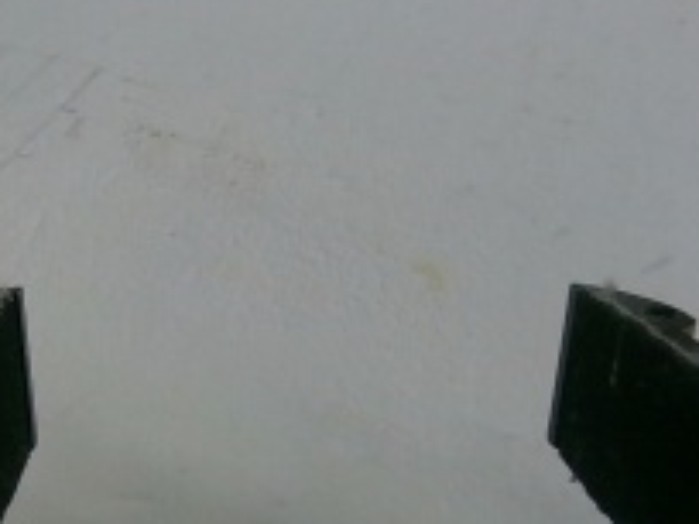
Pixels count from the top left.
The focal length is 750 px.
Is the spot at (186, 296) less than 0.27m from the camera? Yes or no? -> Yes
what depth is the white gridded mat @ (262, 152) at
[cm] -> It's about 21.6cm away.
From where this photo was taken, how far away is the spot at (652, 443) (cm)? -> The camera is 8.8cm from the spot at (652, 443).
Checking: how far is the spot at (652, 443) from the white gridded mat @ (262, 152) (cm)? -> Approximately 15.0cm.
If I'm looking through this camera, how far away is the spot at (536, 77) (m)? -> Close to 0.247m.
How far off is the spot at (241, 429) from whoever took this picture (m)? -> Around 0.153m.
